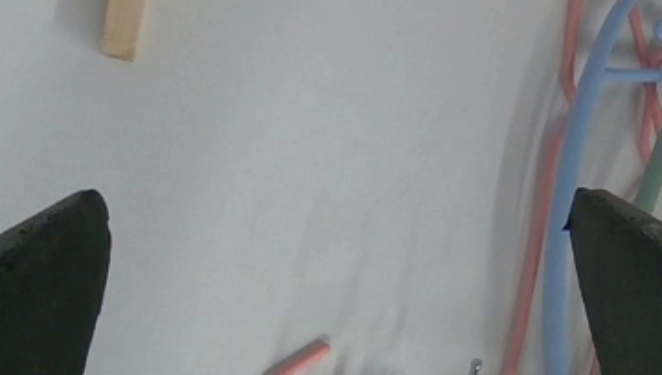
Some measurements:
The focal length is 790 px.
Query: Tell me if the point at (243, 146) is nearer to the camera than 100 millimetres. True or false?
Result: False
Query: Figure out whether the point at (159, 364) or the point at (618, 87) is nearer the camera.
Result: point at (159, 364)
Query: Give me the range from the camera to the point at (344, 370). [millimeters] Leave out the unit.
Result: 330
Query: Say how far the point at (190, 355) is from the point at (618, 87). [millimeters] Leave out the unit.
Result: 234
